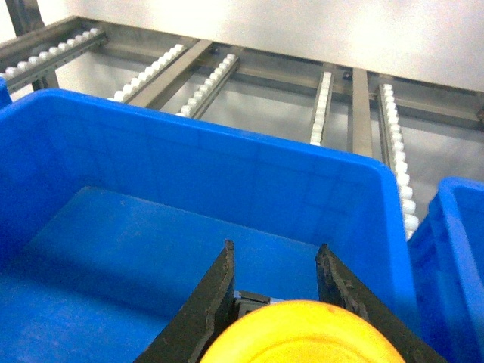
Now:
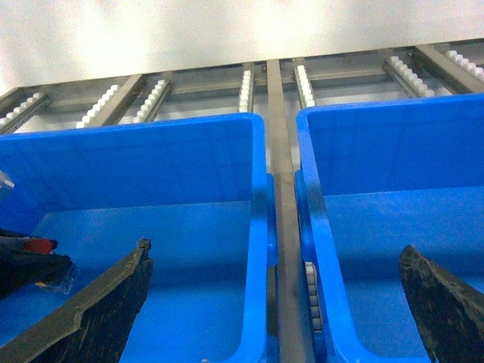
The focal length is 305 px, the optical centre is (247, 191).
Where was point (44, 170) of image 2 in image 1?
[99, 143]
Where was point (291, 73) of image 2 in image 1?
[374, 90]
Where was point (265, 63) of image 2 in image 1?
[349, 70]
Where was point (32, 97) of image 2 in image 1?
[89, 31]
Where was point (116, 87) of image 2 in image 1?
[180, 47]
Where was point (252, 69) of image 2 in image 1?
[333, 72]
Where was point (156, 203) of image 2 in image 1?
[213, 215]
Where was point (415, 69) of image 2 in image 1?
out of view
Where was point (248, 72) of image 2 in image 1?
[328, 74]
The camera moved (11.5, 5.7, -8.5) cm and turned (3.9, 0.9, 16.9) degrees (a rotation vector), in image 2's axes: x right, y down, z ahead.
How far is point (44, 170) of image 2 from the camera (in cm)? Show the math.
In image 1: (99, 143)
Lens distortion: small
Without the rotation = (99, 143) rotated by (-3.9, -0.9, -16.9) degrees = (89, 209)
Disparity in x = 89 - 44 = 45 px
Pixels from centre = 89 - 247 = -158 px
Depth = (focal length × move right - pixels from centre × move ahead) / disparity = (305 × 11.5 - (-158) × (-8.5)) / 45 = (3507.5 - 1343) / 45 = 2164.5 / 45 = 48.1 cm
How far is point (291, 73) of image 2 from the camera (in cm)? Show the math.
In image 1: (374, 90)
Lens distortion: small
Without the rotation = (374, 90) rotated by (-3.9, -0.9, -16.9) degrees = (335, 82)
Disparity in x = 335 - 291 = 44 px
Pixels from centre = 335 - 247 = 88 px
Depth = (focal length × move right - pixels from centre × move ahead) / disparity = (305 × 11.5 - 88 × (-8.5)) / 44 = (3507.5 - (-748)) / 44 = 4255.5 / 44 = 96.7 cm
